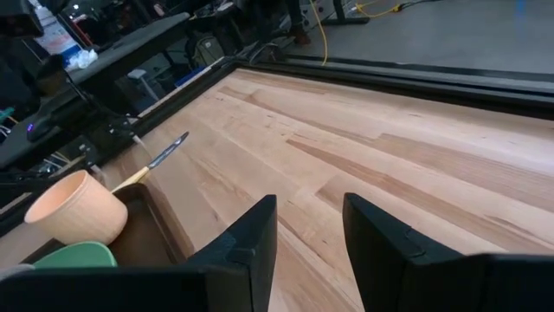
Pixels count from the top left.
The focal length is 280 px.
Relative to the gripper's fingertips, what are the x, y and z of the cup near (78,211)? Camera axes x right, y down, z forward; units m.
(-0.265, 0.051, 0.238)
